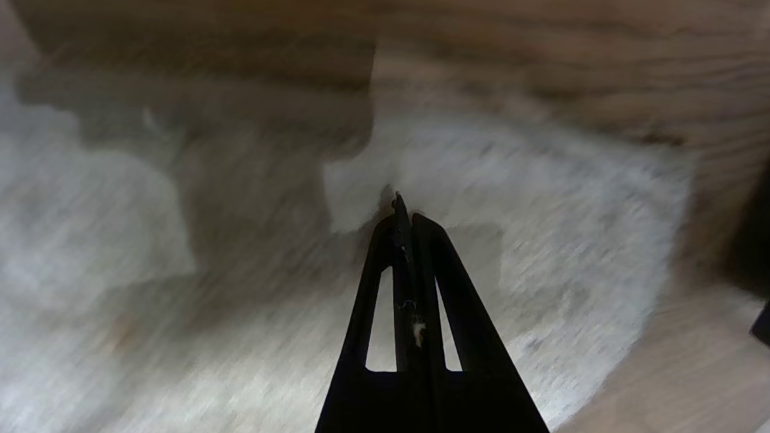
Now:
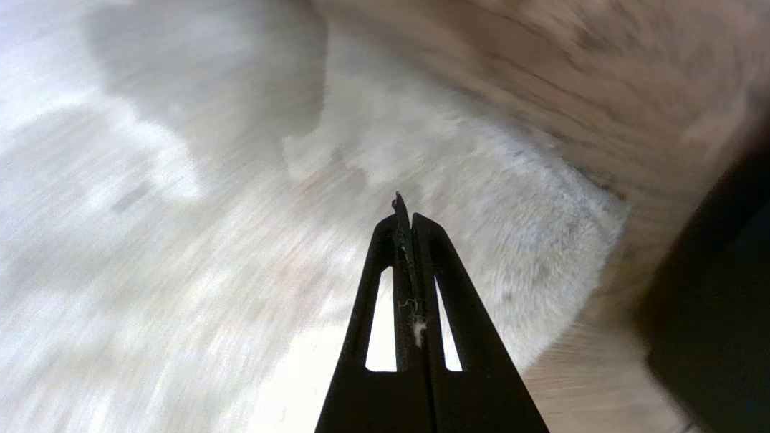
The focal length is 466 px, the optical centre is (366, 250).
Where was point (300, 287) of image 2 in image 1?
[228, 429]
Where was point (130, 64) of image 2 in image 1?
out of view
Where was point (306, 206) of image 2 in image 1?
[172, 343]
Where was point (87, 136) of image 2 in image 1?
out of view
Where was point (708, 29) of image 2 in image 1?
out of view
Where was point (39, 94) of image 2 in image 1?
out of view
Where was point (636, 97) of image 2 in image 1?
out of view
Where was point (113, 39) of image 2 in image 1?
out of view
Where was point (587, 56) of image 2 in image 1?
out of view
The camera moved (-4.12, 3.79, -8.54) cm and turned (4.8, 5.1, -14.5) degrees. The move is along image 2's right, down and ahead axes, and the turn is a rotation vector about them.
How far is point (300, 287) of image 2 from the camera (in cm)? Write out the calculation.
Match in image 1: (228, 429)
Lens distortion: small
Corrected for the turn = (228, 429) rotated by (-4.8, -5.1, 14.5) degrees = (127, 433)
Parallax in x = 127 - 300 = -173 px
Pixels from centre = 127 - 366 = -239 px
Depth = (focal length · move right - pixels from centre · move ahead) / parallax = (466 · (-4.12) - (-239) · (-8.54)) / (-173) = (-1919.92 - 2041.06) / (-173) = -3960.98 / (-173) = 22.9 cm
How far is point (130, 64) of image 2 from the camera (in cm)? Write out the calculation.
Match in image 1: out of view, so can't triangulate
Estimated depth ≈ 14.1 cm
